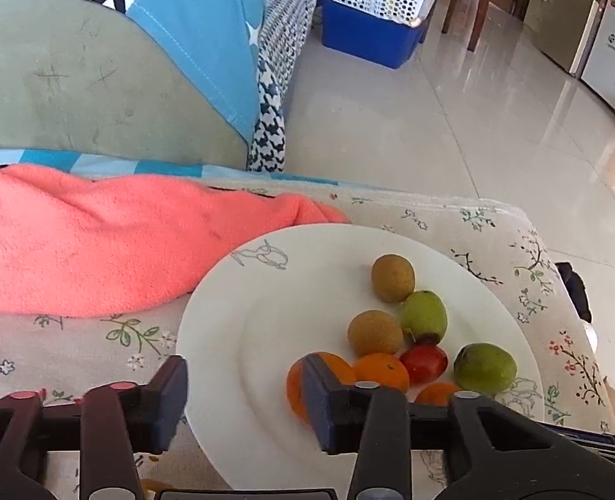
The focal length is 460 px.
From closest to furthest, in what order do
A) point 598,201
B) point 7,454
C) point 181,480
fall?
point 7,454
point 181,480
point 598,201

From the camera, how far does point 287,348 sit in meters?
0.24

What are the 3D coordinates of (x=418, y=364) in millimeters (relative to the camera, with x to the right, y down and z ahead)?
(59, 58, 229)

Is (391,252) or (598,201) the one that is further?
(598,201)

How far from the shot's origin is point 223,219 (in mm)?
292

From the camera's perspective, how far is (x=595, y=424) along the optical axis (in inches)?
9.63

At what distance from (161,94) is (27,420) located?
0.32 meters

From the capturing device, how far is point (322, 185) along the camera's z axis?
378 millimetres

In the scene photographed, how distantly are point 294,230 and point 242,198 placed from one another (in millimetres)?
47

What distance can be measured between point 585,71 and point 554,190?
190.2 centimetres

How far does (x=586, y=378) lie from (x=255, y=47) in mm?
352

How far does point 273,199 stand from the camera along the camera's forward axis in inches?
12.74

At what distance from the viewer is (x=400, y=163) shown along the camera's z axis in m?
1.11

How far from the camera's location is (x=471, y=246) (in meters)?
0.35

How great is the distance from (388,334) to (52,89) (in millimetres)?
332

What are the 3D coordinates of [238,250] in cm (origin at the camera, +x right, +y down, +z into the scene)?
(-4.1, 0.0, 27.4)

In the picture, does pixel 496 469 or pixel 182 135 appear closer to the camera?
pixel 496 469

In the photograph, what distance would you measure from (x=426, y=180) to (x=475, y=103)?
2.388ft

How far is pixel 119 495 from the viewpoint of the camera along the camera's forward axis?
58mm

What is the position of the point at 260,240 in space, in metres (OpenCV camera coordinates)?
(-0.029, -0.006, 0.284)

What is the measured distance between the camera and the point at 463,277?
299 millimetres

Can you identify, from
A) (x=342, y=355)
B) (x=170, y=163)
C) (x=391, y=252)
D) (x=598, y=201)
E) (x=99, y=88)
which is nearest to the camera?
(x=342, y=355)

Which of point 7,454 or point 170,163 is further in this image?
point 170,163
